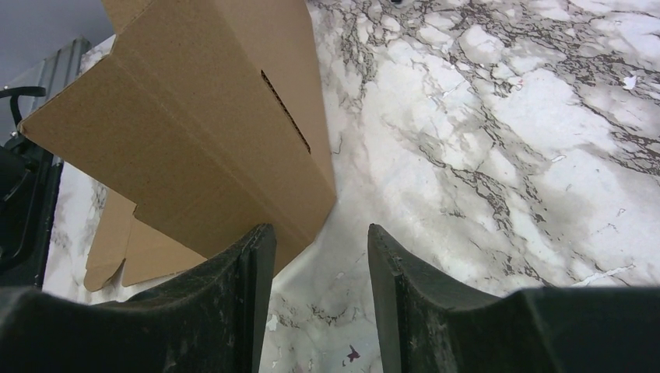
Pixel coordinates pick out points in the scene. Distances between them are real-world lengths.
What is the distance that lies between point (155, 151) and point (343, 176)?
120mm

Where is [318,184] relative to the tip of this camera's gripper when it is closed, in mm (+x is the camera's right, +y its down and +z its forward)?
(-2, -21, 32)

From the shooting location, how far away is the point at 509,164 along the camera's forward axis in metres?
0.173

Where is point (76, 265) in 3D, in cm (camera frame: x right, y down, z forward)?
(-19.5, 5.9, 25.6)

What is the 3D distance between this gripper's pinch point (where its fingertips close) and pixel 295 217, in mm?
19

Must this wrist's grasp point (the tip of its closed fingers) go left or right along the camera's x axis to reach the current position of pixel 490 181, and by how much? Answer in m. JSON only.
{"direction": "right", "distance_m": 0.086}

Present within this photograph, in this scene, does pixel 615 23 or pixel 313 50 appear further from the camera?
pixel 313 50

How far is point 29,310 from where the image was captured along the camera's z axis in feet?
0.110

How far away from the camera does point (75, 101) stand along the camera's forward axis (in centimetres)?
8.7

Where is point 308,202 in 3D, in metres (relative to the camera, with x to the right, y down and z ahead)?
(-0.012, 0.007, 0.172)

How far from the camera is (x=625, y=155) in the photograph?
155 millimetres

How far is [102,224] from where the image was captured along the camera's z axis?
0.267 metres

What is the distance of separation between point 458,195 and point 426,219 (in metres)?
0.021

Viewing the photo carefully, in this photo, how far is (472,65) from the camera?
8.42 inches

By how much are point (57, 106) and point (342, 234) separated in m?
0.135

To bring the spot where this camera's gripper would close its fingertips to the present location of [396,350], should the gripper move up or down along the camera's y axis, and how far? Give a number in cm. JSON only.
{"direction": "down", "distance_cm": 1.9}

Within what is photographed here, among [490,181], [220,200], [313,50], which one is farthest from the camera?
[313,50]

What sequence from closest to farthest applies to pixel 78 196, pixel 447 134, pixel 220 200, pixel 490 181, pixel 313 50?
pixel 220 200, pixel 490 181, pixel 447 134, pixel 313 50, pixel 78 196

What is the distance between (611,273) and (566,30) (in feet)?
0.486

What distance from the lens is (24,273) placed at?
274mm

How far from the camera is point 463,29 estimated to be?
232 mm

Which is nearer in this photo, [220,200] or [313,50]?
[220,200]

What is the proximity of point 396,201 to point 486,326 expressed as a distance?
0.147 meters

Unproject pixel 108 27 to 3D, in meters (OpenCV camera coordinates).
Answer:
(-0.336, -0.242, 0.502)

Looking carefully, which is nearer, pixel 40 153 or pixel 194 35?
pixel 194 35

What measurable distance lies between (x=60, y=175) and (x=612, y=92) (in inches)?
17.66

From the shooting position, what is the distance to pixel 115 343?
46 mm
